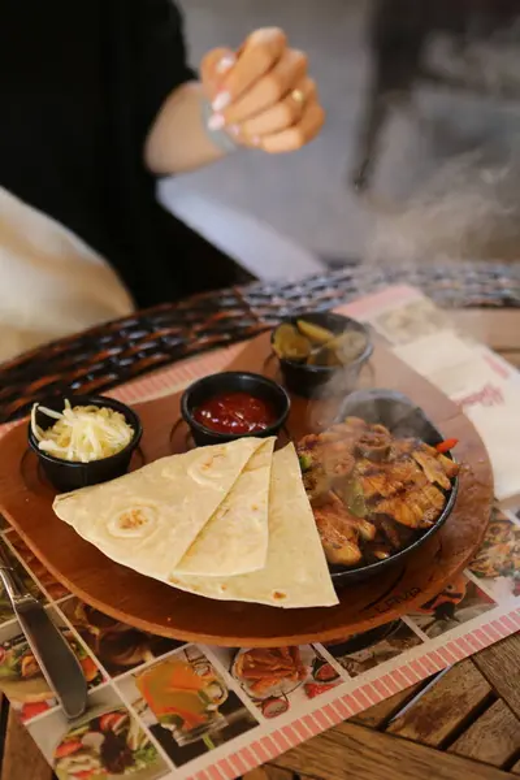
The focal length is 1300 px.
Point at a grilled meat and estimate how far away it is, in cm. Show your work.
Pixel: (372, 489)
Edge pixels: (304, 482), (445, 495)
Apparent size = √((445 - 304)² + (495 - 482)²) = 142 px
True size ≈ 9.0 cm
Depth = focal length × true size / apparent size = 1300 × 9.0 / 142 = 82.4 cm
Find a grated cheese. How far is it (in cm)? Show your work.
Pixel: (82, 432)
Edge pixels: (31, 429), (133, 434)
Apparent size = √((133 - 31)² + (434 - 429)²) = 102 px
True size ≈ 6.6 cm
Depth = focal length × true size / apparent size = 1300 × 6.6 / 102 = 84.1 cm
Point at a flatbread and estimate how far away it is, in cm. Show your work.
Pixel: (157, 506)
Edge pixels: (85, 537), (261, 443)
Apparent size = √((261 - 85)² + (537 - 443)²) = 200 px
True size ≈ 12.3 cm
Depth = focal length × true size / apparent size = 1300 × 12.3 / 200 = 80.0 cm
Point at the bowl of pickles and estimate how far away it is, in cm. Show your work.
Pixel: (321, 352)
Edge pixels: (273, 351), (371, 354)
Apparent size = √((371 - 273)² + (354 - 351)²) = 98 px
True size ≈ 7.2 cm
Depth = focal length × true size / apparent size = 1300 × 7.2 / 98 = 95.5 cm
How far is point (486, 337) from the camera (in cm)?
105.1
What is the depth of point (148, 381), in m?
0.982
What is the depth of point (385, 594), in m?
0.785
